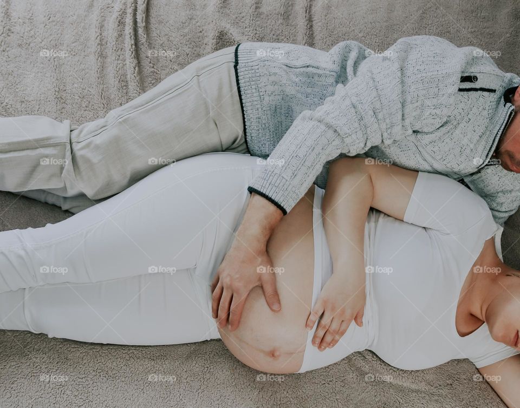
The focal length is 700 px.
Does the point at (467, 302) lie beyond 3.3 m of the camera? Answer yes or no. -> No.
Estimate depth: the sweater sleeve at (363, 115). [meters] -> 1.25 m.
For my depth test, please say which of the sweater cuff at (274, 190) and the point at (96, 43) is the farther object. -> The point at (96, 43).
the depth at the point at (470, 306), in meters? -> 1.37 m.
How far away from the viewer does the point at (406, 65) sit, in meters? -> 1.26 m.
